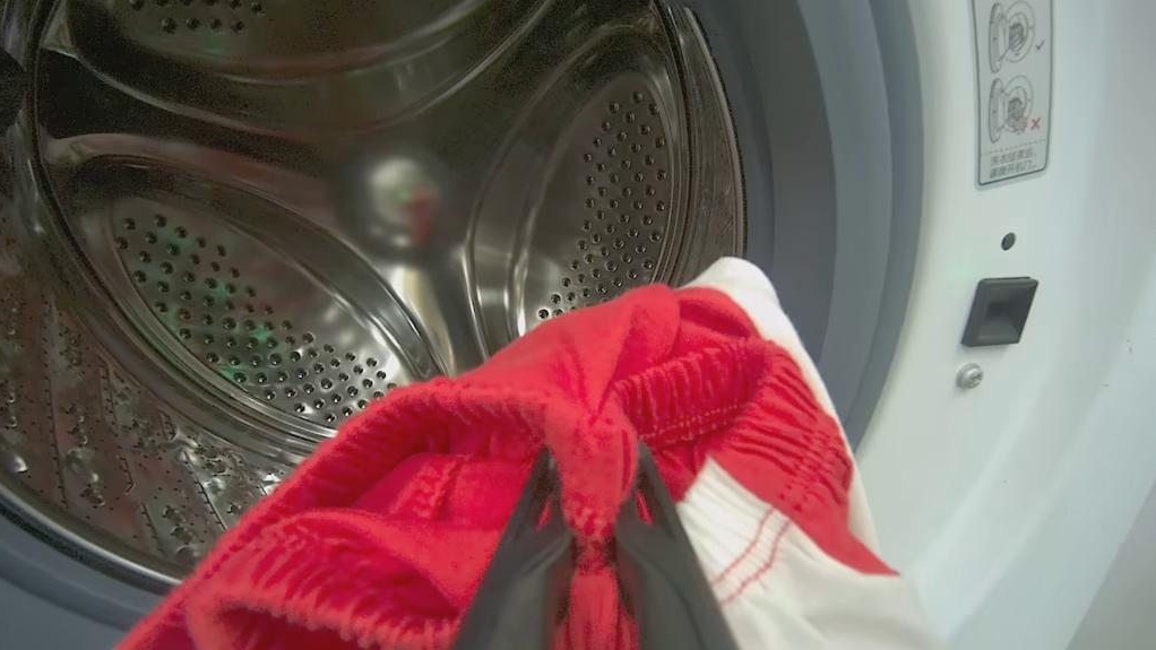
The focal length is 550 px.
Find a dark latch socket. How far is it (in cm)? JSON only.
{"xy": [998, 310], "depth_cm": 17.3}
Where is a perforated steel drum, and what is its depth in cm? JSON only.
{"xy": [226, 247], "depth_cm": 43.8}
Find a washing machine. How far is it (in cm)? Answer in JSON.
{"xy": [1075, 417], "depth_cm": 18.5}
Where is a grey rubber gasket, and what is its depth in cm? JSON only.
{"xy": [827, 189], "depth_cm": 14.4}
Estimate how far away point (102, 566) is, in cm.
21.9
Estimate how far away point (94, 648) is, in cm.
18.9
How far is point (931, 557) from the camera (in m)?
0.214
